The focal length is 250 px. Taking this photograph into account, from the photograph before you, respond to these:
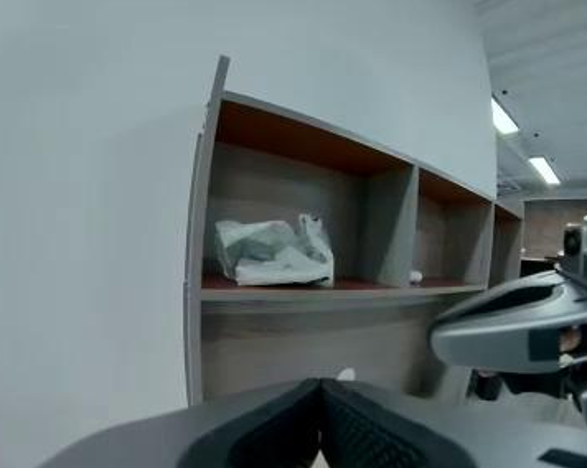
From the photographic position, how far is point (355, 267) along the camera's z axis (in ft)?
1.569

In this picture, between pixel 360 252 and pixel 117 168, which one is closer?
pixel 117 168

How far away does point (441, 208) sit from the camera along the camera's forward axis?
60.0 centimetres

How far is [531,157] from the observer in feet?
7.791

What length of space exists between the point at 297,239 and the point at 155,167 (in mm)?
234

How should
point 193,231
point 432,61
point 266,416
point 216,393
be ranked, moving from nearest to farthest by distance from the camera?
1. point 266,416
2. point 193,231
3. point 216,393
4. point 432,61

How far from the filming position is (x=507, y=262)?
2.041 ft

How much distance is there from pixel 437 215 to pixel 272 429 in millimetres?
665

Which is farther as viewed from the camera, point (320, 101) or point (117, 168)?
point (320, 101)

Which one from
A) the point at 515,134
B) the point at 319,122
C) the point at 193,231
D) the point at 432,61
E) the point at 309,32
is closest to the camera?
the point at 193,231

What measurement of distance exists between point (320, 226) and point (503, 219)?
2.297 ft

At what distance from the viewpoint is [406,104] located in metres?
0.547

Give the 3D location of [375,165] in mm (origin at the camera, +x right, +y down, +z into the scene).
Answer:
(137, -119, 407)

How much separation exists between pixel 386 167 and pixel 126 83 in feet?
1.431

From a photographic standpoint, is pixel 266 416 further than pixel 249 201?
No

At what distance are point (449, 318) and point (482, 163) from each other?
84.6 centimetres

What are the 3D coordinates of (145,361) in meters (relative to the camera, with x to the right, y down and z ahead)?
(-0.232, 0.190, 0.328)

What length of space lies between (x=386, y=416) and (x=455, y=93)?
918 millimetres

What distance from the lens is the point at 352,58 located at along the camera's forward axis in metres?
0.481

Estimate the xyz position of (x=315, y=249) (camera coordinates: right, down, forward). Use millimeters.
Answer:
(27, 19, 304)

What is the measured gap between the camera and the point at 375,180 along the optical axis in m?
0.454

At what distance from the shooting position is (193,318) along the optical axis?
0.785 feet

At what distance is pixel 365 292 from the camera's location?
0.328m
